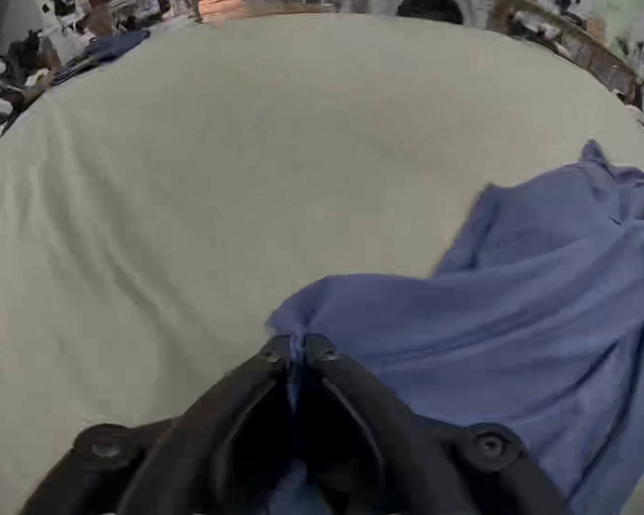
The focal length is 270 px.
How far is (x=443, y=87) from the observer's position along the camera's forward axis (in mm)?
259

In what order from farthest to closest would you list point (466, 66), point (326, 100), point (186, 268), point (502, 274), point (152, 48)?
point (152, 48) > point (466, 66) > point (326, 100) > point (502, 274) > point (186, 268)

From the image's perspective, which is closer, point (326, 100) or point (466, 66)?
point (326, 100)

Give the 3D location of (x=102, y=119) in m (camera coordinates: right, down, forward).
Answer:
(-0.279, -0.170, 0.227)

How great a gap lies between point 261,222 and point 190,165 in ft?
0.284

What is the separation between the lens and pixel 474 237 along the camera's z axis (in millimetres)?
181

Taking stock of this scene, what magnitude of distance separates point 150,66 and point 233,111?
30.3cm

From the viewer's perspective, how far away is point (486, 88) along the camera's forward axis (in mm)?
269

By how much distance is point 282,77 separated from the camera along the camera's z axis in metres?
0.258

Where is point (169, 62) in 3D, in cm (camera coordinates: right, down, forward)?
(-25.6, -32.8, 31.4)

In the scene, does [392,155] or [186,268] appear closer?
[186,268]

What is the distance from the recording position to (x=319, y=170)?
7.13 inches

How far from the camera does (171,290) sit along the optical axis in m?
0.135

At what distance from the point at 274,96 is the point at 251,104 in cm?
2.7

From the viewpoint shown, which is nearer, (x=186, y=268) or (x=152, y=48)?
(x=186, y=268)

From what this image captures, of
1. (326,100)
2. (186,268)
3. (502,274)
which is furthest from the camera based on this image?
(326,100)

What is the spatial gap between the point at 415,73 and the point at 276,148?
0.235 m

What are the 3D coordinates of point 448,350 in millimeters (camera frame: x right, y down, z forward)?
(81, 61, 154)

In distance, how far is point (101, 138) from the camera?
206 mm

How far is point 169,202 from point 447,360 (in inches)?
8.43

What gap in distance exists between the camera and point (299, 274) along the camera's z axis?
144 mm

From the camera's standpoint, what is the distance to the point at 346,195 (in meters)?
0.171

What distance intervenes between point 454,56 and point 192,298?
1.668 ft
